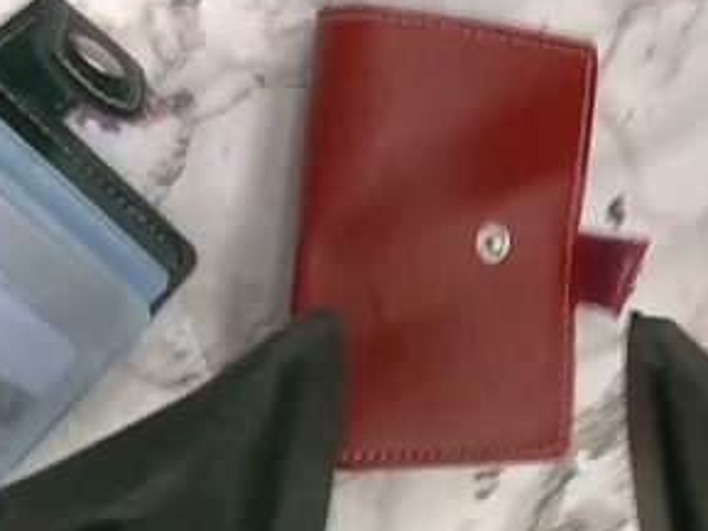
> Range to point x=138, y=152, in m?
About 0.218 metres.
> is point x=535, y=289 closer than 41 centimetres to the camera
Yes.
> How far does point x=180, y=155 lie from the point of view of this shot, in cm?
I'd say 22.3 centimetres.
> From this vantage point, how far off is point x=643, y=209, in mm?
That's 289 millimetres.
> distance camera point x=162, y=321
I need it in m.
Around 0.223 metres.
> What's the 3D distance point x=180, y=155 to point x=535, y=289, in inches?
Around 3.4 inches.
